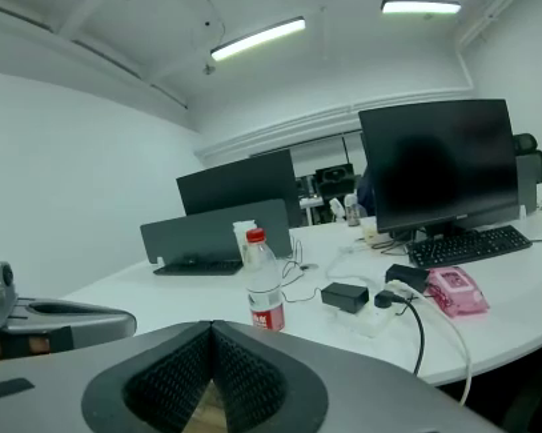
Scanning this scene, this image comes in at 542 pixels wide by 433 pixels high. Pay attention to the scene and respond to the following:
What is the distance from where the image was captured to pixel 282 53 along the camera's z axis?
2.90 m

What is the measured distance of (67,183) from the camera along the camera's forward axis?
108.9 cm

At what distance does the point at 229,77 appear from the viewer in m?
3.14

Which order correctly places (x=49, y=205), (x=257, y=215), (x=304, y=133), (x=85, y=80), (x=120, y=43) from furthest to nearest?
(x=304, y=133)
(x=120, y=43)
(x=85, y=80)
(x=49, y=205)
(x=257, y=215)

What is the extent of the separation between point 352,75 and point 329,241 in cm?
329.8

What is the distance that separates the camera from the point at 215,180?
3.151ft

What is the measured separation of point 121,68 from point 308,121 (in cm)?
281.1

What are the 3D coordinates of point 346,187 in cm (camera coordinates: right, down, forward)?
(105.0, -39.8, 280.1)

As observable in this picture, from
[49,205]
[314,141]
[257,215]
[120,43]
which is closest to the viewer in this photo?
[257,215]

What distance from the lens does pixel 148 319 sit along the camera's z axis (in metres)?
0.46

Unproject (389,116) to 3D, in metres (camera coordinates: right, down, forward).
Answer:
(0.359, -0.287, 0.549)

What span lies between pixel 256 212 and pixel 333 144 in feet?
10.65

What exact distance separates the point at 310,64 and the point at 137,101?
9.213 feet

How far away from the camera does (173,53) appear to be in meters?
2.18

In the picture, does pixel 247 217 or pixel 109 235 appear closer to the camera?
pixel 247 217

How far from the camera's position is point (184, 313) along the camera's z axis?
0.50m

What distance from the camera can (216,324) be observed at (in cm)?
9.8

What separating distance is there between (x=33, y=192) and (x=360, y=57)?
14.800 feet

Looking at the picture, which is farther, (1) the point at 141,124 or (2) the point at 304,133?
(2) the point at 304,133

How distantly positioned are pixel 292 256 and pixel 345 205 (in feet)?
1.71

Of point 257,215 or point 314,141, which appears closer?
point 257,215

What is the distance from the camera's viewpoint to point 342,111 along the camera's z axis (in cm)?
303.9

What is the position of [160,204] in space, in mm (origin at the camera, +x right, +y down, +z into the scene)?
(-1317, -153, 2169)
